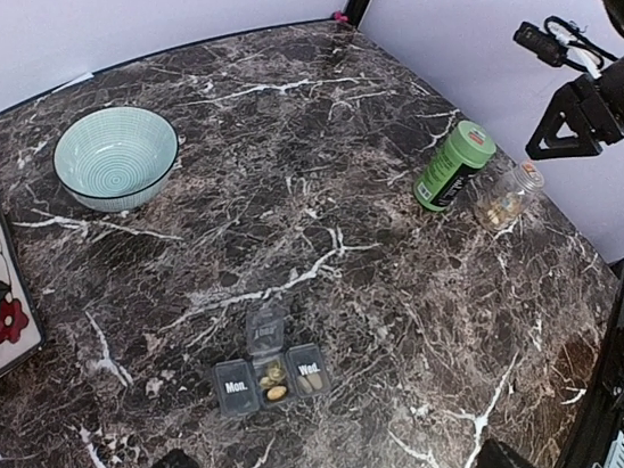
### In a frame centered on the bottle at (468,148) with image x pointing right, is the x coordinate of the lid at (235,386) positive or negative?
Negative.

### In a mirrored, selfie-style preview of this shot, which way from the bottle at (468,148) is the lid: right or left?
Right.

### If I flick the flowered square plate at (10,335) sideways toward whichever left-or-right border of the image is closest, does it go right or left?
Left.

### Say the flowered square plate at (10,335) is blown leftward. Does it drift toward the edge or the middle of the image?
The edge.

